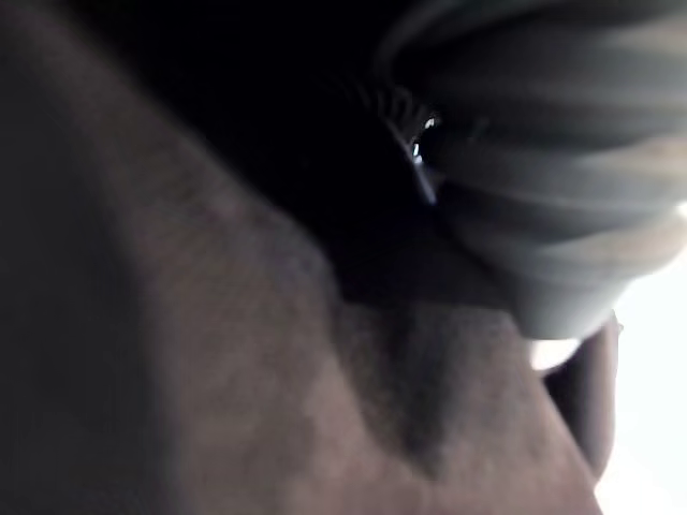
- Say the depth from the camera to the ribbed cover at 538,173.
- Close to 5.3 centimetres.
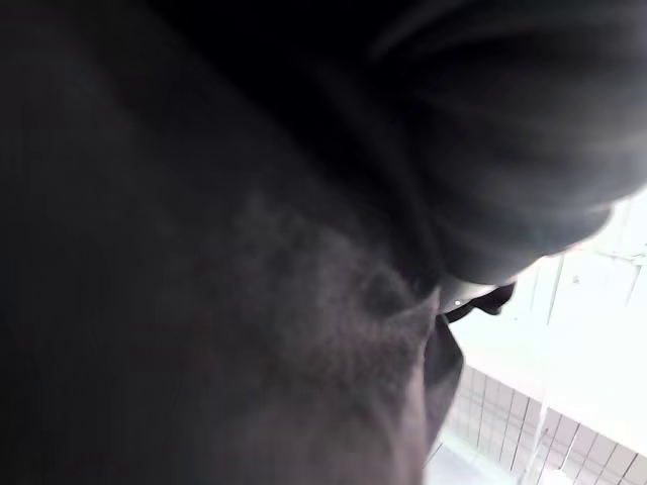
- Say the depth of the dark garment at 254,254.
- Close to 4.9 centimetres.
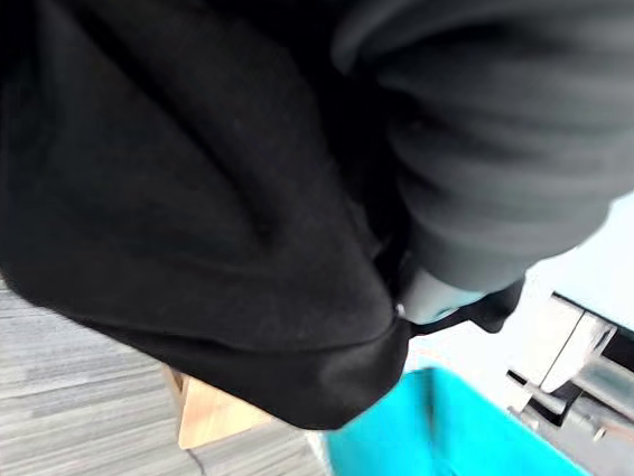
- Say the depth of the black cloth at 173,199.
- Close to 6.1 centimetres.
